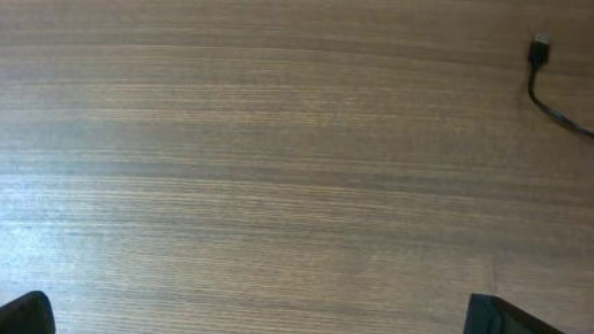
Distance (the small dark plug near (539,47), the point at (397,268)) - 243 millimeters.
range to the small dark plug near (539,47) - 407 millimeters.
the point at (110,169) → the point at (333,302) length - 220 millimeters.
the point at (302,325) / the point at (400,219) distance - 114 millimeters.
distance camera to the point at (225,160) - 376 millimeters.
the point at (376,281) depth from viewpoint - 345 millimeters.
